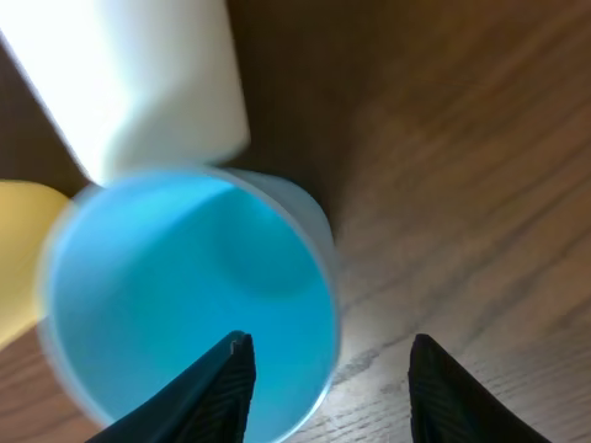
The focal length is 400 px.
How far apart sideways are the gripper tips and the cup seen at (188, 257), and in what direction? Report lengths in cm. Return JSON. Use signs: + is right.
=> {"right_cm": -5.4}
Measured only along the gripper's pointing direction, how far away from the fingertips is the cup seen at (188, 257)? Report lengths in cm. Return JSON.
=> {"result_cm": 6.3}
